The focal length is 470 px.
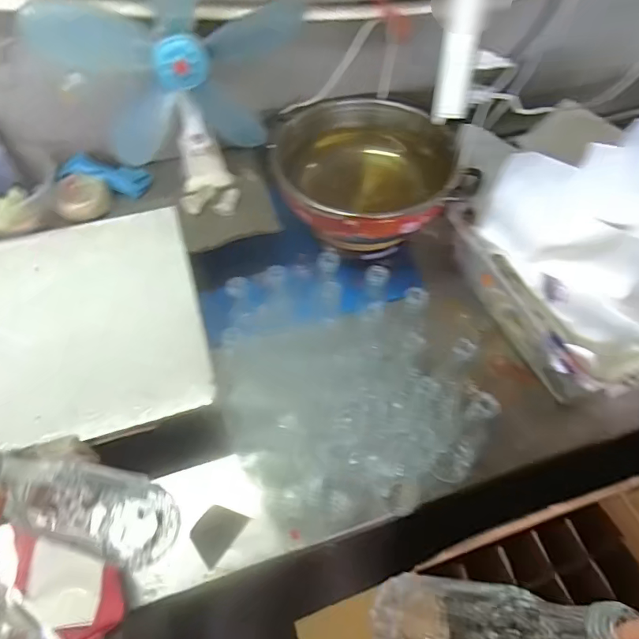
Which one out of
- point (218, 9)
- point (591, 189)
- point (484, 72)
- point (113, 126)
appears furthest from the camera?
point (113, 126)

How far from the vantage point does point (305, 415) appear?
2.317 ft

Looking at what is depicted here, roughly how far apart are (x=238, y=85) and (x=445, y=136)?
1.231 feet

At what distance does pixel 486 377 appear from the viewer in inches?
33.97

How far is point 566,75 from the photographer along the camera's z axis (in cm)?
107.5

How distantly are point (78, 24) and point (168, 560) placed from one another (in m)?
0.808

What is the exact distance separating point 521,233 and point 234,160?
57.6 centimetres

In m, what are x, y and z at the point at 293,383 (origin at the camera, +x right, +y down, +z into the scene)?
(-0.039, 0.095, 0.707)

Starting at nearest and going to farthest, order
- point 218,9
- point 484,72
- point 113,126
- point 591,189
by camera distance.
point 484,72 → point 218,9 → point 591,189 → point 113,126

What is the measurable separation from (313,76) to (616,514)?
943 mm

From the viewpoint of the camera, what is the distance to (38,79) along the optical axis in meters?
0.769

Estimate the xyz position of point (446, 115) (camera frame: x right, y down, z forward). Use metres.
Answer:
(0.178, -0.287, 0.661)

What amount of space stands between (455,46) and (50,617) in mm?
890

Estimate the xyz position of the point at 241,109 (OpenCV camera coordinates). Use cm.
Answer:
(-14.0, -37.9, 84.8)

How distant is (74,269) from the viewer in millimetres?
736

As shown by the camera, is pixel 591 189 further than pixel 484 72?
Yes

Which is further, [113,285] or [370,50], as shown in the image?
[370,50]

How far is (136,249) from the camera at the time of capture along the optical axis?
791mm

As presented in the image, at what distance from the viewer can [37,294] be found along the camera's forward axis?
71.0 cm

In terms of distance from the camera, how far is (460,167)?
83.3cm

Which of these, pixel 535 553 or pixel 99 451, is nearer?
pixel 99 451

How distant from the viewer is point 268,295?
691 millimetres

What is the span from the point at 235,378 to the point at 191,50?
482mm
